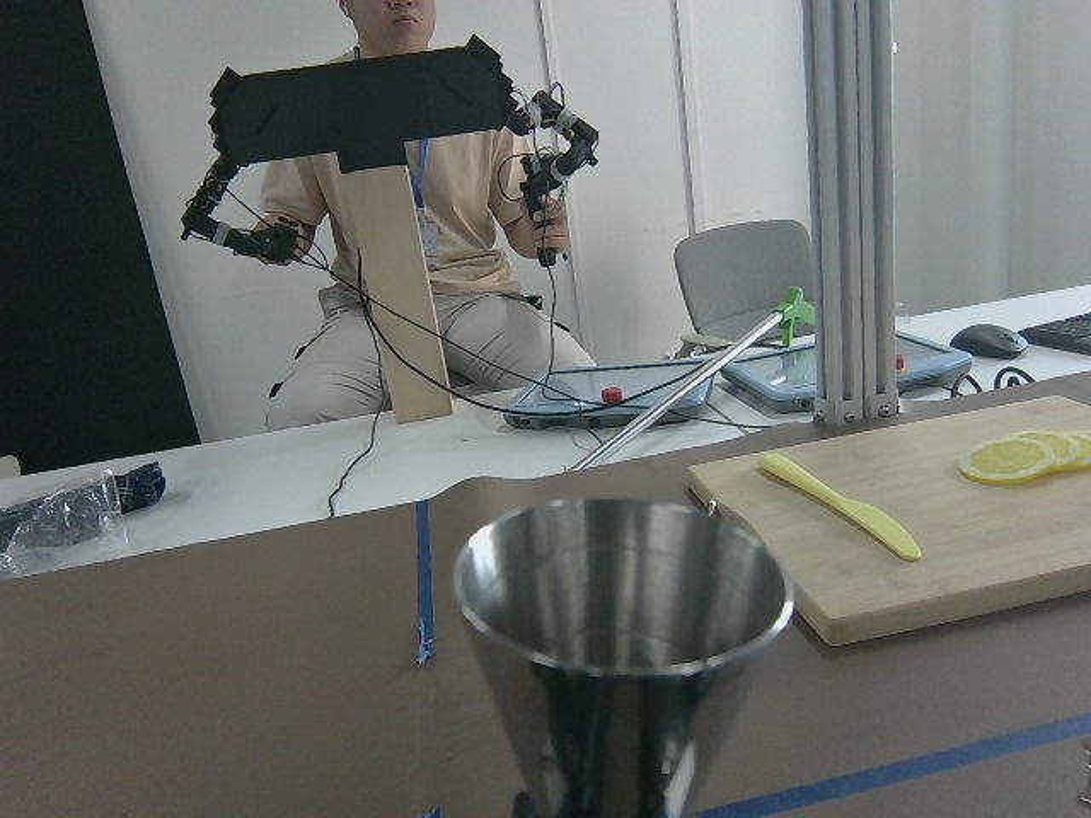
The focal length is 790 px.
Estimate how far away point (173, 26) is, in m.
2.219
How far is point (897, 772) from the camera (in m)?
0.330
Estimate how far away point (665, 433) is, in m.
1.052
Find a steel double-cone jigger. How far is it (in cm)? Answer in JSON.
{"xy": [611, 673], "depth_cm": 17.1}
